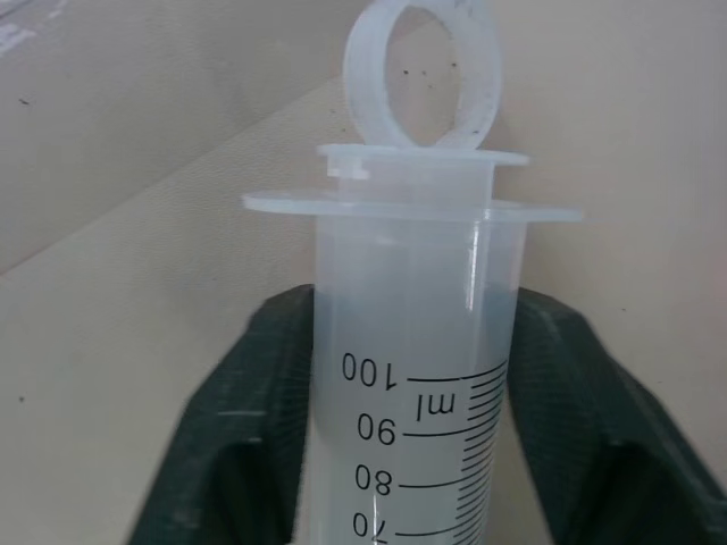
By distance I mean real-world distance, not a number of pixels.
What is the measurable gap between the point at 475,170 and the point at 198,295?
0.072 meters

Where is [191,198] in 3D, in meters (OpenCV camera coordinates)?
(-0.042, -0.019, 0.108)

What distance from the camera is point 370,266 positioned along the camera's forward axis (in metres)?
0.078

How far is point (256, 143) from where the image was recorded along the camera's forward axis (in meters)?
0.107

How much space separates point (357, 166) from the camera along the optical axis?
0.079 meters

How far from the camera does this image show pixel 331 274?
83 millimetres

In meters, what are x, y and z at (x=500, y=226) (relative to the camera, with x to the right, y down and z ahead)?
(0.023, -0.008, 0.077)

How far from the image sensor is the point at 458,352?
7.9 centimetres

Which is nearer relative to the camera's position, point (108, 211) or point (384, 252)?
point (384, 252)

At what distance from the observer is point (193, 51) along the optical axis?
0.344ft

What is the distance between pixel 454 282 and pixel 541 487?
0.117ft

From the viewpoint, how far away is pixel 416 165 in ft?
0.252

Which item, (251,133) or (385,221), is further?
(251,133)

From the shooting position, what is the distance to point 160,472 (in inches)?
2.36

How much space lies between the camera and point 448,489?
0.084m

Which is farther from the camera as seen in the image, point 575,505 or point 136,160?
point 136,160

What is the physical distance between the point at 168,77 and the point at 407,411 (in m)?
0.093

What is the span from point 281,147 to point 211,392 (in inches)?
2.51

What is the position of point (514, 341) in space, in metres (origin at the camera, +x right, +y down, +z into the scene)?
(0.029, 0.013, 0.087)

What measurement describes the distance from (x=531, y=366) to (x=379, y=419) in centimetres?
2.9

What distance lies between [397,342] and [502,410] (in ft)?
0.121
